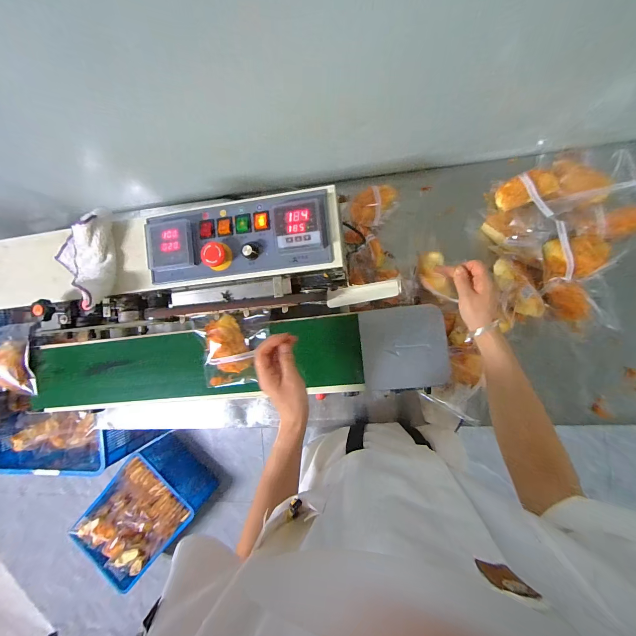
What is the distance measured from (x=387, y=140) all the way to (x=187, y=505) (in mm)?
1541

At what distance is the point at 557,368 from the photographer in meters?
0.65

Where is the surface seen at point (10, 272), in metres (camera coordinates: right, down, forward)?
(-0.573, -0.084, 0.553)

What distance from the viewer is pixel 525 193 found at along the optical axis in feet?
1.95

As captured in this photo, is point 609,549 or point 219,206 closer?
point 609,549

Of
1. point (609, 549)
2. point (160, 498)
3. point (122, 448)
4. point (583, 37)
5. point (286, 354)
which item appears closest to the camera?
point (609, 549)

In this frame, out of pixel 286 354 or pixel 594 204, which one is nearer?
pixel 286 354

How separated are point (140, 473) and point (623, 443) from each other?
221.4 centimetres

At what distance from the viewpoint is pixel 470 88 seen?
1.915 ft

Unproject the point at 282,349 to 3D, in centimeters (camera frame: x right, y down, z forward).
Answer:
(-5.3, 4.8, 44.4)

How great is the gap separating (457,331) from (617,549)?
0.42m

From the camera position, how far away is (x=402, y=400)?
0.70 m

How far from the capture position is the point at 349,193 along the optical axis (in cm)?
69.7

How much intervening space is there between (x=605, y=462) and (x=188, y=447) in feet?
6.06

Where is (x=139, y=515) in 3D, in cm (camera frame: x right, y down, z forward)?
(-81.1, 89.8, 134.6)

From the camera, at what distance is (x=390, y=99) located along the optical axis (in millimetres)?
600

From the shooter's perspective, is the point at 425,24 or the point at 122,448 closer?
the point at 425,24

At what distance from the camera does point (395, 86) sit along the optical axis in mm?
589

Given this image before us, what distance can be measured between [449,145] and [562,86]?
0.690 ft

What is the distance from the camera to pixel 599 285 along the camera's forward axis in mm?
617

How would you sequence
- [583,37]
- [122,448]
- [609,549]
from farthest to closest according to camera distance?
1. [122,448]
2. [583,37]
3. [609,549]

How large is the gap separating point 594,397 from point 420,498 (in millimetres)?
568

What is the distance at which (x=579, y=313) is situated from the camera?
594mm
